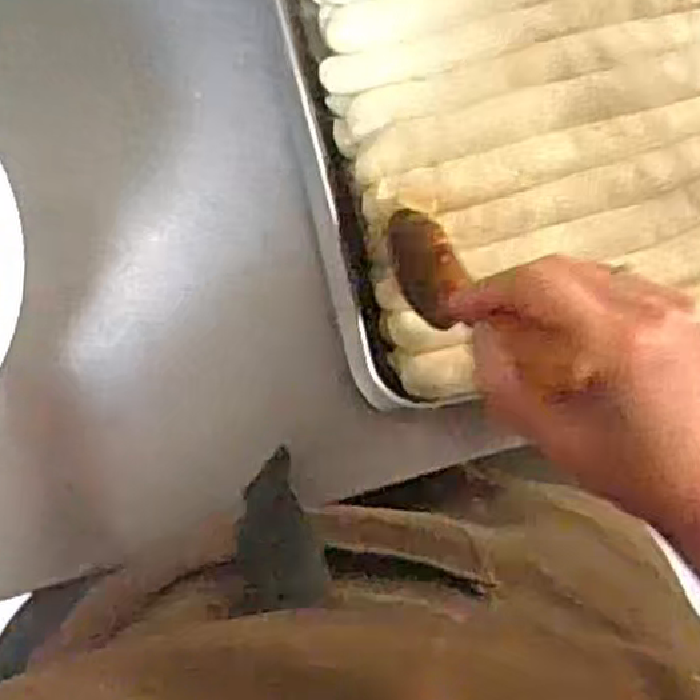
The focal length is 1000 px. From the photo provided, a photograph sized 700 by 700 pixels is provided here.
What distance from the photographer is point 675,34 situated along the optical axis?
50.3cm

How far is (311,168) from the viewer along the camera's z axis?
502 mm

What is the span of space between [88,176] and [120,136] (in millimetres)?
28

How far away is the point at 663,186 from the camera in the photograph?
50.5cm

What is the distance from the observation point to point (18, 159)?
0.531m

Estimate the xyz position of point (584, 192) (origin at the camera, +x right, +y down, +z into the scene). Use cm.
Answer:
(11.8, -7.9, 50.7)

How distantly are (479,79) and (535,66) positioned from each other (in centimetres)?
2.9

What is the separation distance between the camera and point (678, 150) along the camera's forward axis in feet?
1.655

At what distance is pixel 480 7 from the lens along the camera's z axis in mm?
506

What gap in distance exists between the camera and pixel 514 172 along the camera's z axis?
1.656 ft

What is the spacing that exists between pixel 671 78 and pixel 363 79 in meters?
0.152

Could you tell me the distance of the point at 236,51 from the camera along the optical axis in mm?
539

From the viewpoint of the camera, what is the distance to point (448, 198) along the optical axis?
50.1cm

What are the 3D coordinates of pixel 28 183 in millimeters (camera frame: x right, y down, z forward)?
(-172, -89, 539)

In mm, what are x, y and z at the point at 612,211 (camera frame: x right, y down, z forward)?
(133, -70, 508)
